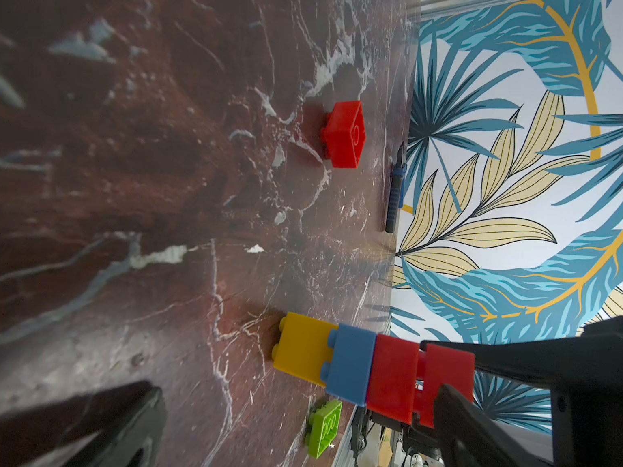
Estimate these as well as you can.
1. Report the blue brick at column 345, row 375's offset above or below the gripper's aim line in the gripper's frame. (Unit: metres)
down: 0.025
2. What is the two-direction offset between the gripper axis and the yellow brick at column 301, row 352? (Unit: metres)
right: 0.001; down: 0.035
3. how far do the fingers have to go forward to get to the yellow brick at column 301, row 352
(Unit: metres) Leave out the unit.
0.051
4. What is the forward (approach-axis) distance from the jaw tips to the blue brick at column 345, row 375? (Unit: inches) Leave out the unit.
1.1
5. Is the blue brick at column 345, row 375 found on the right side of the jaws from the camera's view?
Yep
